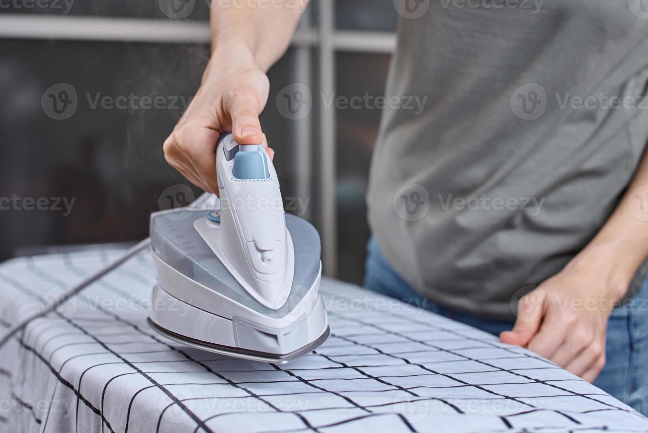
Is the white steam iron's width under 30 cm? Answer: yes
dist the white steam iron at column 239, row 268 to the iron soleplate at column 238, row 350? I need it in cm. Number only. Answer: 6.7
